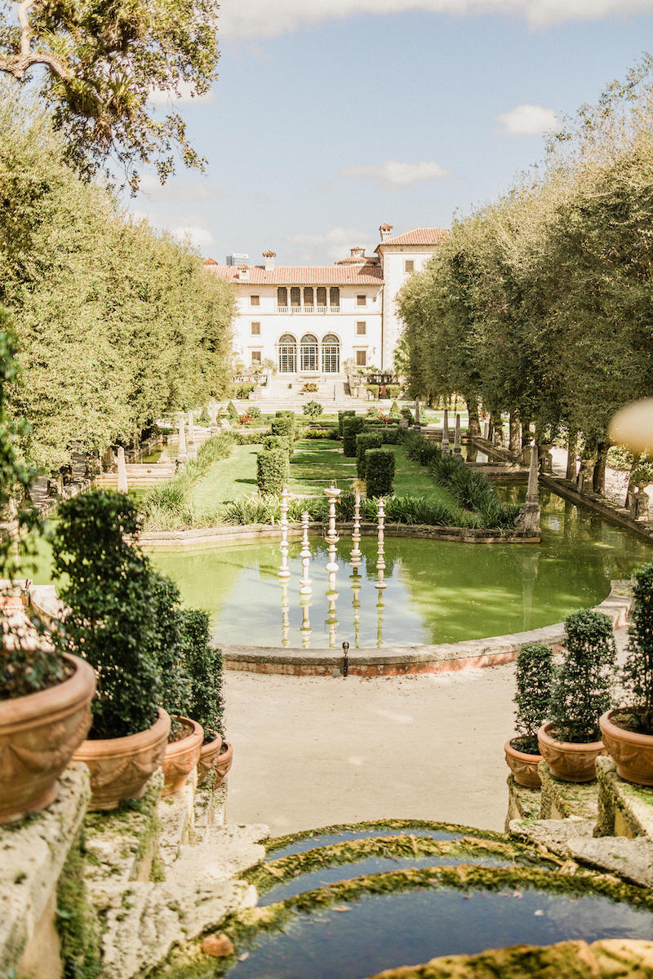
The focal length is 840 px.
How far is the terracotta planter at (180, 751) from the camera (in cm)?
400.0
